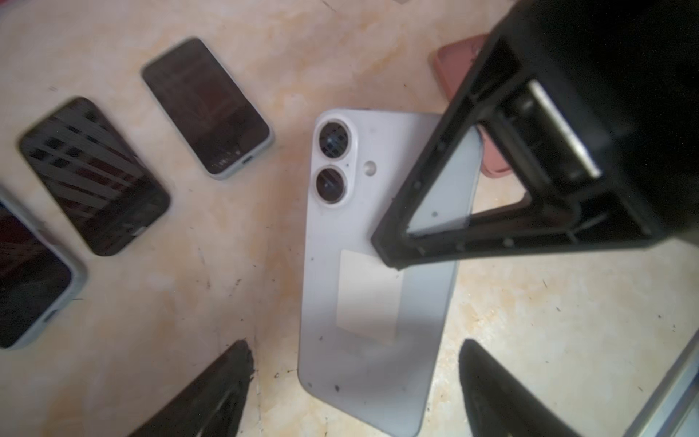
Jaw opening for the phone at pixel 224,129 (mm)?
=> 70
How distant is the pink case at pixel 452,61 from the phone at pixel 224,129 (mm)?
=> 251
